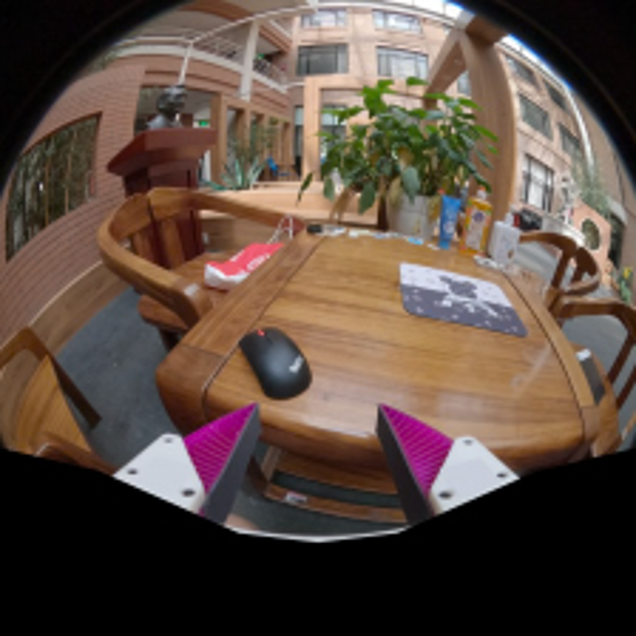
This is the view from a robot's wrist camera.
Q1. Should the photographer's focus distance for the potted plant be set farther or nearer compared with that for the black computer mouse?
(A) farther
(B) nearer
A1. A

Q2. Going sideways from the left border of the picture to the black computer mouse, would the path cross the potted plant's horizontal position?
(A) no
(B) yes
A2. A

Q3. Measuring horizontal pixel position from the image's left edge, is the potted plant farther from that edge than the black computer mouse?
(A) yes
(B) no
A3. A

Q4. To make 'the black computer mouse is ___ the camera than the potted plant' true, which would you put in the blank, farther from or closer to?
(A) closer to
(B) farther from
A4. A

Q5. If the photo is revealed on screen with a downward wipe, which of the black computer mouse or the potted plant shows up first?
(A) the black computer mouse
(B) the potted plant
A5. B

